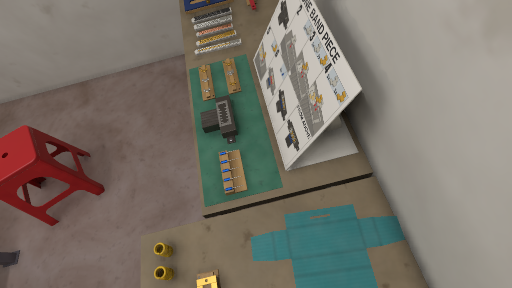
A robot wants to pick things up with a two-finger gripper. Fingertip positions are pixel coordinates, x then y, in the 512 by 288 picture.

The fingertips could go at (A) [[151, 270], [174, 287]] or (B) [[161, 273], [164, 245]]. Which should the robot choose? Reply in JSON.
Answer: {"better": "A", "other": "finger_hits_object"}

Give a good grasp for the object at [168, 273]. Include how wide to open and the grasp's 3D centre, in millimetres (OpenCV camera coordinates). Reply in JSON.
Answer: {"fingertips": [[162, 285], [169, 262]], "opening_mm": 47, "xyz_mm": [-200, 289, 607]}

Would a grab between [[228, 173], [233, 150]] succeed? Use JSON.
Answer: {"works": false, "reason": "finger_hits_object"}

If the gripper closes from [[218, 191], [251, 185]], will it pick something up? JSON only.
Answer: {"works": false, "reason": "slips"}

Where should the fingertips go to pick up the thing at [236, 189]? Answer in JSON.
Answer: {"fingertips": [[221, 177], [246, 170]]}

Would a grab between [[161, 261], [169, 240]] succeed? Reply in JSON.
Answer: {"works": true}

